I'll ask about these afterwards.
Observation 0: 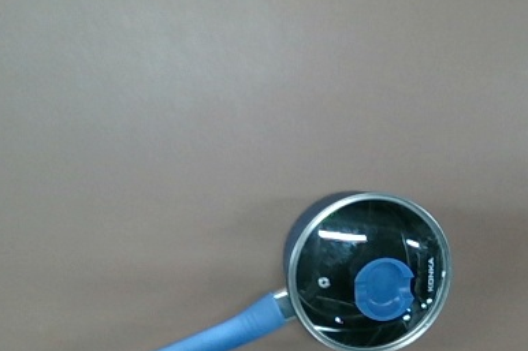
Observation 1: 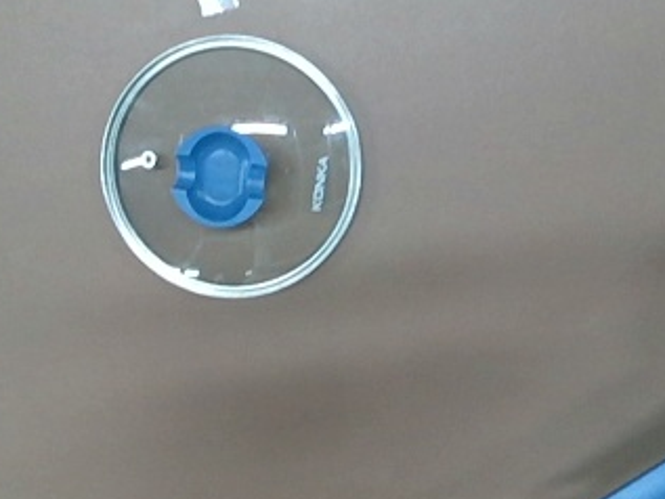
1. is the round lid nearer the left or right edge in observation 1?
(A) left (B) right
A
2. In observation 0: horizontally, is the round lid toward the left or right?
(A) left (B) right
B
